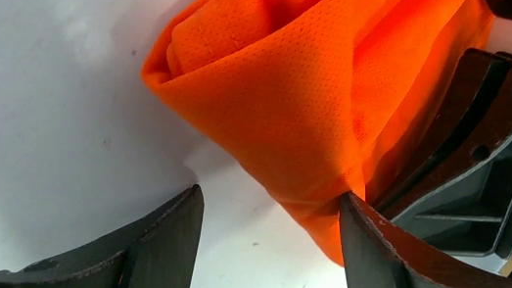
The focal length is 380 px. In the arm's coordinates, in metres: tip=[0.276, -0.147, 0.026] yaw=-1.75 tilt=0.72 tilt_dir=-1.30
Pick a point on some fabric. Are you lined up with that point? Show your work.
Fabric: at (311, 62)
Going straight down, the gripper lands at: (270, 198)
Gap right in the picture ≈ 0.001 m
Gap up in the picture ≈ 0.061 m
Picture right, in the arm's axes = (cos(yaw), sin(yaw)) = (cos(-1.75), sin(-1.75)) = (-0.178, -0.984)
Picture up, in the arm's axes = (-sin(yaw), cos(yaw)) = (0.984, -0.178)
Move = gap right · picture right + gap up · picture up = 0.001 · (-0.178, -0.984) + 0.061 · (0.984, -0.178) = (0.060, -0.012) m
Goal = tip + move = (0.276, -0.147) + (0.060, -0.012) = (0.336, -0.159) m
Distance to move = √(0.060² + (-0.012)²) = 0.061 m
Lined up (within 0.02 m)? 0.061 ≥ 0.02, so no
